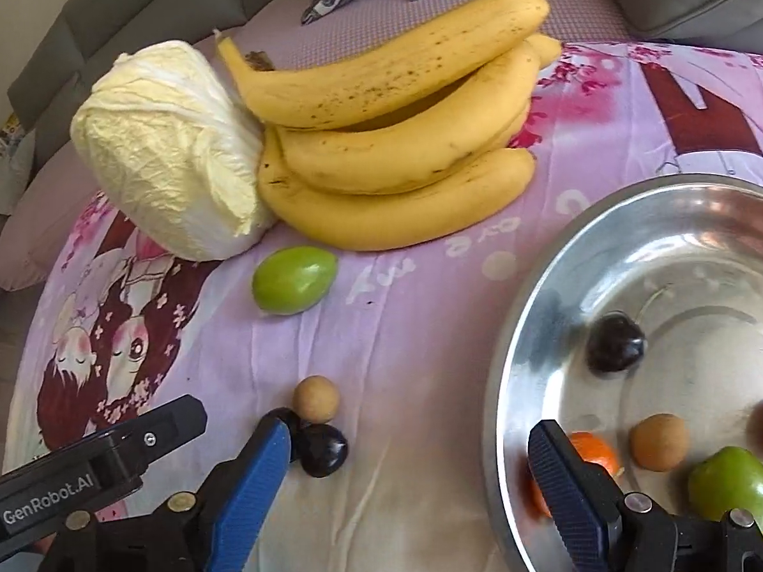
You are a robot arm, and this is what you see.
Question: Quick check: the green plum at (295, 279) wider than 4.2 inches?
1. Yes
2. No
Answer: 2.

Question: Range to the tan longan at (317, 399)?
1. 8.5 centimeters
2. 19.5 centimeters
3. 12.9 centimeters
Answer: 2.

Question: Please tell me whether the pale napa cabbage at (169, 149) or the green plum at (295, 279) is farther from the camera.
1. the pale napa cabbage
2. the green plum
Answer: 2.

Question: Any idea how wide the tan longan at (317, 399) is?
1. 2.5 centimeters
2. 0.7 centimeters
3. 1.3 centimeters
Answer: 1.

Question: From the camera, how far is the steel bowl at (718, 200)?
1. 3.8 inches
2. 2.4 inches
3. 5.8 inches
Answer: 3.

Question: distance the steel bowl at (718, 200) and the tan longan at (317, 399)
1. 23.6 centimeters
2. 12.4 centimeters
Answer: 1.

